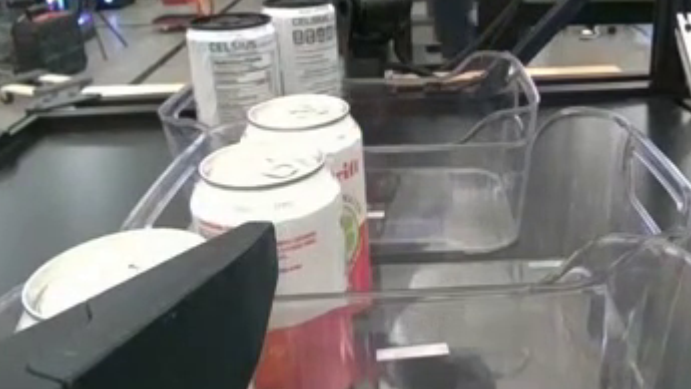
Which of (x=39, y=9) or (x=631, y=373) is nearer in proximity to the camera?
(x=631, y=373)

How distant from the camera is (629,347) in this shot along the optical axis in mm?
303

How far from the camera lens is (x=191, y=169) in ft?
1.10

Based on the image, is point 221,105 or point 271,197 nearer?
point 271,197

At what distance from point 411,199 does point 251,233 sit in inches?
14.64

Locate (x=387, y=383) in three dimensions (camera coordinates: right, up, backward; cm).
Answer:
(2.2, -9.2, -32.8)

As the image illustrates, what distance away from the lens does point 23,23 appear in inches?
163.14

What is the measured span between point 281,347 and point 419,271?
158 millimetres

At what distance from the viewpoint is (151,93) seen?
0.81 m

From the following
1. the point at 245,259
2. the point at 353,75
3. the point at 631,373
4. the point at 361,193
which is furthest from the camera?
the point at 353,75

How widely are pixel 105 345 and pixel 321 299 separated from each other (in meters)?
0.21

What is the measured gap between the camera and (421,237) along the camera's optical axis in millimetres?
468

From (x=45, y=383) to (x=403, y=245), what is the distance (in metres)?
0.40

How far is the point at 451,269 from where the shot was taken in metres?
0.42

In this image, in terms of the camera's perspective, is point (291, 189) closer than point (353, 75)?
Yes

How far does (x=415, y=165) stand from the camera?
0.45 meters

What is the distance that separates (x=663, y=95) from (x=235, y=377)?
2.441ft

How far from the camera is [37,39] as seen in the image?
13.742ft

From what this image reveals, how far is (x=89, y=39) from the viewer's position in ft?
14.37

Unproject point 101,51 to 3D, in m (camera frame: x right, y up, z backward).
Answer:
(-1.489, 0.897, -4.247)

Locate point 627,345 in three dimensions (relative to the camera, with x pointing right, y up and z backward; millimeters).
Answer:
(136, -74, -302)

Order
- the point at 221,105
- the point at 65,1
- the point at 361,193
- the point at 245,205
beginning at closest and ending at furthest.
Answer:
the point at 245,205
the point at 361,193
the point at 221,105
the point at 65,1
